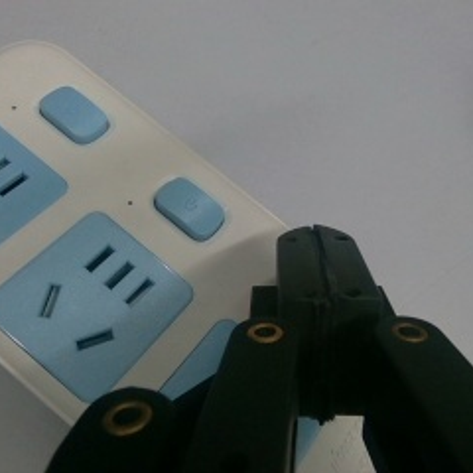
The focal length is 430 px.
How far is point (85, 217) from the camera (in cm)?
10.6
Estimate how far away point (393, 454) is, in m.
0.066
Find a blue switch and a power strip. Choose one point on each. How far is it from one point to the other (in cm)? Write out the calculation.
Blue switch: pixel (69, 111), depth: about 11.5 cm
Power strip: pixel (75, 237), depth: about 10.3 cm
Gap in the image plane: about 3.5 cm
Depth gap = 11.5 - 10.3 = 1.2 cm
Total distance = sqrt(gap in the image plane^2 + depth gap^2) = sqrt(3.5^2 + 1.2^2) = 3.7 cm
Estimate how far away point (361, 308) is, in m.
0.077
